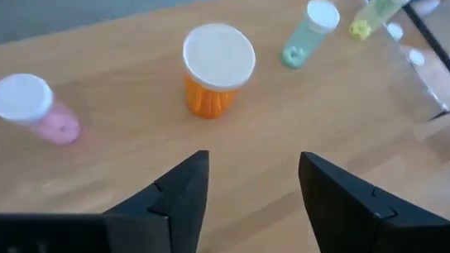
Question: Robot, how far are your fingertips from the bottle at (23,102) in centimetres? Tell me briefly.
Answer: Distance from the fingertips to the bottle at (23,102): 12.4cm.

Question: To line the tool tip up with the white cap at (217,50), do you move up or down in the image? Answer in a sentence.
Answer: From the wrist cam's viewpoint, getting the tool on the white cap at (217,50) means going up.

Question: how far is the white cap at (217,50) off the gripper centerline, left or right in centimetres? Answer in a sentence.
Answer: The lateral move that lines the hand up with the white cap at (217,50) is 1.8cm to the left.

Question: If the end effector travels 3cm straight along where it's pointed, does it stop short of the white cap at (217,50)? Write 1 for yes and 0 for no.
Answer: 1

